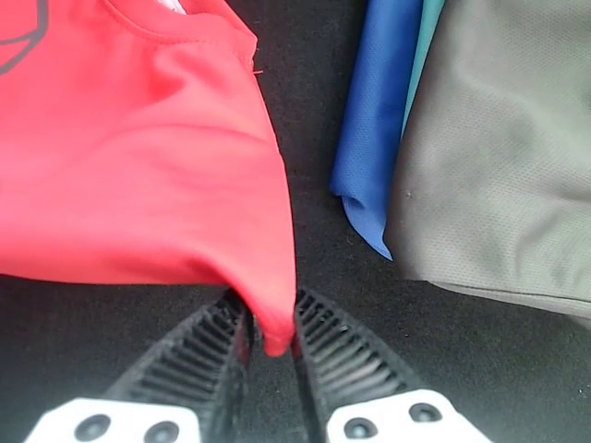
Is distance camera to the blue shirt @ (379,121) smaller than 100 mm? Answer yes or no.

No.

Is distance camera to point (159,304) smaller than 500 mm? Answer yes or no.

Yes.

Is distance camera to point (548,202) smaller than 70 mm? Answer yes or no.

No.

Is distance camera to point (461,104) smaller than 77 mm? Answer yes or no.

No.

Is distance camera to point (481,341) smaller than 600 mm? Answer yes or no.

Yes.

